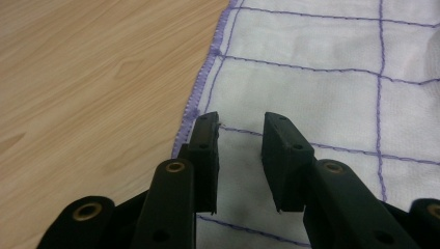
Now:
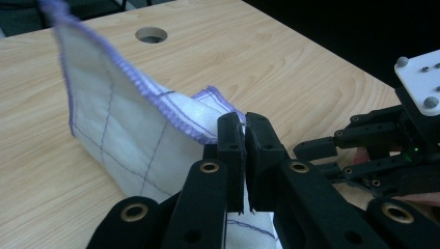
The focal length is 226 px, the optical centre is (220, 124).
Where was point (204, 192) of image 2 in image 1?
on the gripper
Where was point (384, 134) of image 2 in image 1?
moved
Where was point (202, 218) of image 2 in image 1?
on the gripper
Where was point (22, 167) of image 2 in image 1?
[173, 69]
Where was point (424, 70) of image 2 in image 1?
out of view
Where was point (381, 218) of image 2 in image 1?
on the gripper
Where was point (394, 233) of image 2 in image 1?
on the gripper
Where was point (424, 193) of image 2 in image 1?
out of view
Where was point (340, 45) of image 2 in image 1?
out of view
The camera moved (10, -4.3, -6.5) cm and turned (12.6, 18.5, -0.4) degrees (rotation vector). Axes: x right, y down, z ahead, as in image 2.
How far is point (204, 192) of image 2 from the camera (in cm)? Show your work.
In image 1: it moves with the camera, so can't triangulate
Depth by eye ≈ 6.1 cm
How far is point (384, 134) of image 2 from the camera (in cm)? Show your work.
In image 1: it moved, so can't triangulate
Depth by eye ≈ 20.0 cm
